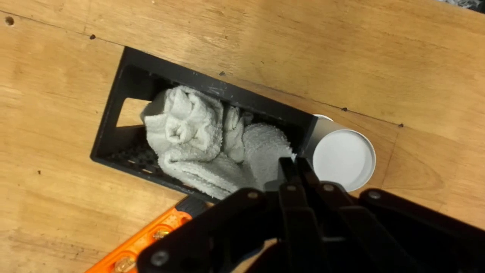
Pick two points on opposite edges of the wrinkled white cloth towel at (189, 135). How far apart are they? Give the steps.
Actual span ≈ 9.6 cm
Edges: (142, 111), (241, 161)
Apparent span = √((241 - 142)² + (161 - 111)²) = 111 px
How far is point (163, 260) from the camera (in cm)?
8.4
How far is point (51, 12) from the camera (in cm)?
30.2
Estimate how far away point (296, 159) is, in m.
0.173
